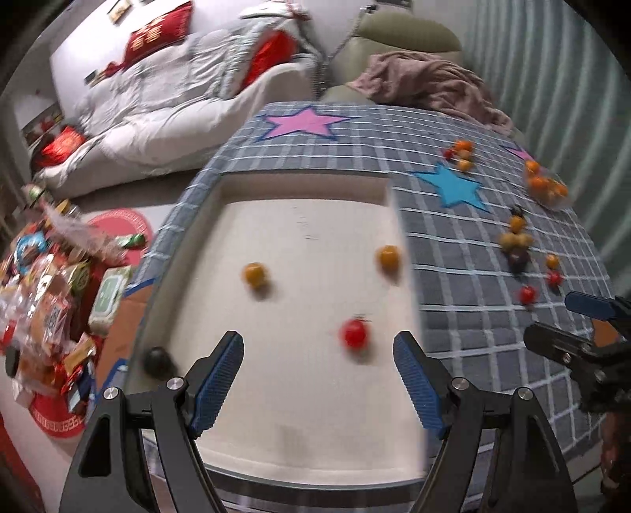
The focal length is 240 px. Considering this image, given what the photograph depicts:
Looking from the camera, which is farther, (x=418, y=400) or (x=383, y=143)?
(x=383, y=143)

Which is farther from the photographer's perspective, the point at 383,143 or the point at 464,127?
the point at 464,127

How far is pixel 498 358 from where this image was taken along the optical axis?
0.16 metres

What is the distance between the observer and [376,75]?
0.71 meters

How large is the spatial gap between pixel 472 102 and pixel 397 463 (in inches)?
44.14

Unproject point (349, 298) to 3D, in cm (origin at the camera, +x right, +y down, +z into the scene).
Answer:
(2.5, 2.4, 19.9)

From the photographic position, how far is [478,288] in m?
0.20

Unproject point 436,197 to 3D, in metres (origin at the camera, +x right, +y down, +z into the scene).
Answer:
(0.156, -0.096, 0.286)

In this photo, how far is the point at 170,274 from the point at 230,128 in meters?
0.96

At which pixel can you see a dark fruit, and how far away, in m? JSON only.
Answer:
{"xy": [156, 361], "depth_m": 0.145}

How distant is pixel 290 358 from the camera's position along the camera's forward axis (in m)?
0.17

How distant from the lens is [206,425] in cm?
6.2

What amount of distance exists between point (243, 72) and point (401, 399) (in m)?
1.28

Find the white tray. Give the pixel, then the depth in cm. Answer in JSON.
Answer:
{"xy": [221, 253], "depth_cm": 23.1}

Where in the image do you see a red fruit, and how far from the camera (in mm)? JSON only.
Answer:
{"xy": [356, 334], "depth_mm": 162}

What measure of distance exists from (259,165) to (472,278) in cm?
31.9

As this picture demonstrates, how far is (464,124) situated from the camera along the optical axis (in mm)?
490

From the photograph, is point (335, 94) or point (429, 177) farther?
point (335, 94)

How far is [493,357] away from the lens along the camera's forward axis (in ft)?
0.53

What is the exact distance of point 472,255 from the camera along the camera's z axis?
0.23 m
